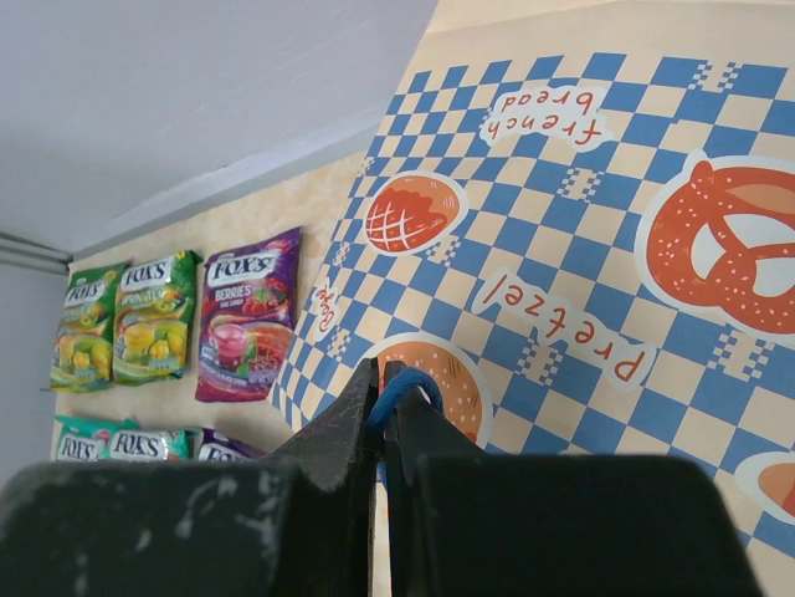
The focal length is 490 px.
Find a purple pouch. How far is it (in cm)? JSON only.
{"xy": [250, 280], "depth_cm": 46.8}
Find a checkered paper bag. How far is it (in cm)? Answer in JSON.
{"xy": [564, 236], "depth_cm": 15.7}
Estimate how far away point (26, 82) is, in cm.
41.7
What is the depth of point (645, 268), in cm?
14.3
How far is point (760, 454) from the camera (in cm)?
12.0
